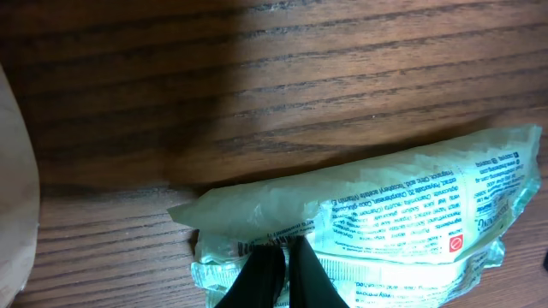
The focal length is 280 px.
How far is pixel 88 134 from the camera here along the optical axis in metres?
0.07

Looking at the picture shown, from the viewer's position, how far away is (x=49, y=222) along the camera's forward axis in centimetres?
7.9

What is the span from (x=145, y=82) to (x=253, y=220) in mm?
46

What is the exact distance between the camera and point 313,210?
8.0 cm

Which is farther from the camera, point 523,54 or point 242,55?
point 523,54

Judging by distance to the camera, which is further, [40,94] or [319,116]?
[319,116]

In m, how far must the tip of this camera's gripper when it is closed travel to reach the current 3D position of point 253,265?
0.02

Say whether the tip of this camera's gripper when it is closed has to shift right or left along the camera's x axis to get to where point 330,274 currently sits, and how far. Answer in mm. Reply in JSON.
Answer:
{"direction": "right", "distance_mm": 18}

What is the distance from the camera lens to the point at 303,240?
0.279ft

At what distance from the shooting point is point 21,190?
0.07m

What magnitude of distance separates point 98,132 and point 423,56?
9.4cm

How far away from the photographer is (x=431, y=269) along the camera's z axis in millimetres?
86

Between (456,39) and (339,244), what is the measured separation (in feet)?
0.23

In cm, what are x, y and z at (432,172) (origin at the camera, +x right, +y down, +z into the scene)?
(4.6, 0.5, 8.1)

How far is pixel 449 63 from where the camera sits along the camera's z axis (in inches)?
3.44

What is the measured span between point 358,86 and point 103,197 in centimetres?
8.1

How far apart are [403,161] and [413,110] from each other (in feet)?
0.06

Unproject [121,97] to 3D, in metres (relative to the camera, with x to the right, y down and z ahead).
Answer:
(-0.038, -0.014, 0.068)

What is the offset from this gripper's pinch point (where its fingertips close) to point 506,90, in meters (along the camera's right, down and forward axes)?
(0.084, -0.057, 0.004)

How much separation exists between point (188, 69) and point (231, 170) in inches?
1.27

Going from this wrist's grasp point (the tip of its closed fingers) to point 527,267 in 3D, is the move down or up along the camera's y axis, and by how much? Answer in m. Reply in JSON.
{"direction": "down", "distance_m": 0.038}

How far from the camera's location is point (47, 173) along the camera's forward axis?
72mm

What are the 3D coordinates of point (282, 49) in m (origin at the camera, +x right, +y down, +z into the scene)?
(0.002, -0.028, 0.072)

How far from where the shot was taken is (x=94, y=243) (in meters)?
0.09
